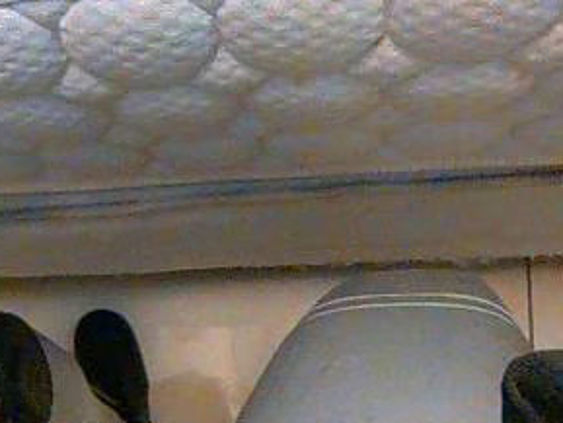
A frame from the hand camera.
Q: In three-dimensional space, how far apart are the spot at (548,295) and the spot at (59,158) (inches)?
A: It's about 16.8 in.
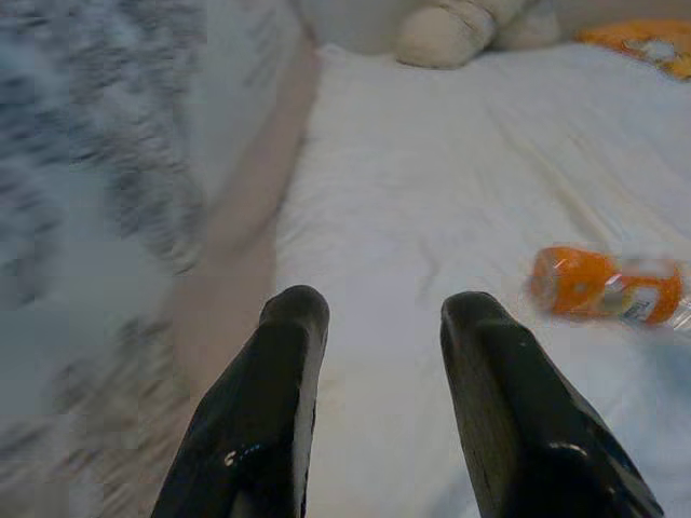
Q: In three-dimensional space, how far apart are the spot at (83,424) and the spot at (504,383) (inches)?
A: It's about 7.5 in.
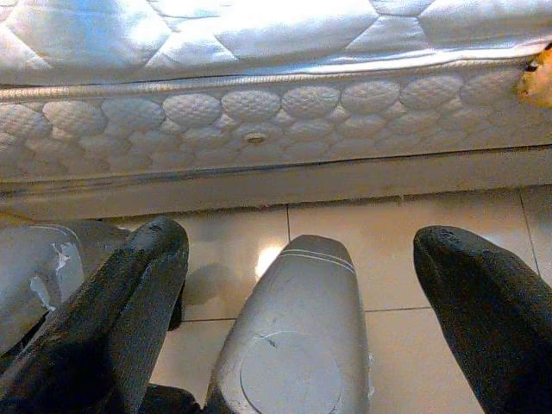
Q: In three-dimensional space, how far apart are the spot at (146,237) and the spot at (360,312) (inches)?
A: It's about 6.4 in.
